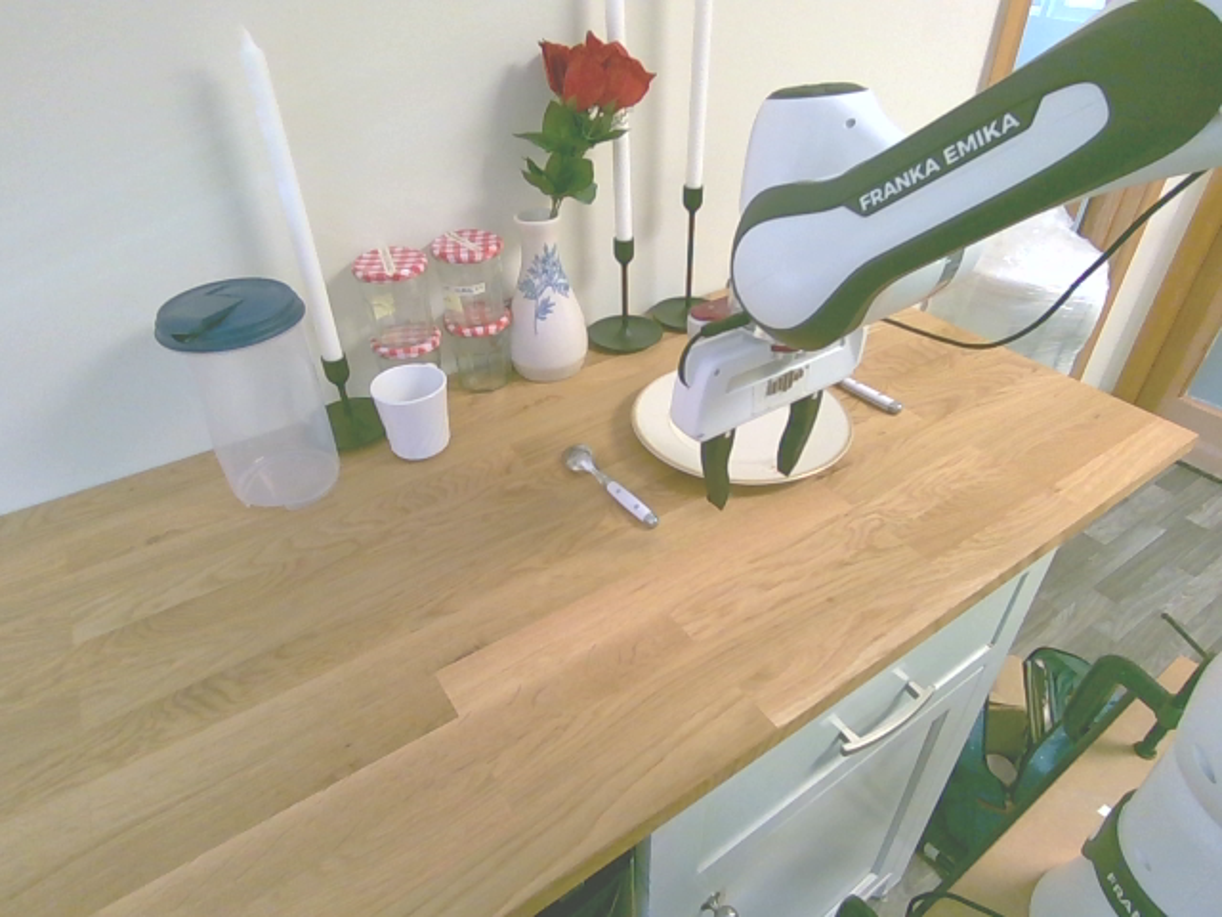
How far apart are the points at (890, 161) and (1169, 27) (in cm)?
11.6
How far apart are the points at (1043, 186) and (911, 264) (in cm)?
6.9
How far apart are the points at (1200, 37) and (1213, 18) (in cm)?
0.9
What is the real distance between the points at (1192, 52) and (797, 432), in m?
0.438
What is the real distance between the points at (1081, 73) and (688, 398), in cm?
32.8
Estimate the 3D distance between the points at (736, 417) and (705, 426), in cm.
3.3
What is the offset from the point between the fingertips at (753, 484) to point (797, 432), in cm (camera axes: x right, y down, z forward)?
3.8, -4.9, -1.5
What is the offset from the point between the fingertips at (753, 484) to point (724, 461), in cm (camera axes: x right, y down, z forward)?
-3.7, -2.2, -6.4
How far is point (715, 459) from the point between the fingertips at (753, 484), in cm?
7.8
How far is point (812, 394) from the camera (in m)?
0.678
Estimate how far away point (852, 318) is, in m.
0.425
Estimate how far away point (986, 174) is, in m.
0.346
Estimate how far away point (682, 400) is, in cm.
59.5
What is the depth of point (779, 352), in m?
0.599
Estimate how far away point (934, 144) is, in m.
0.357
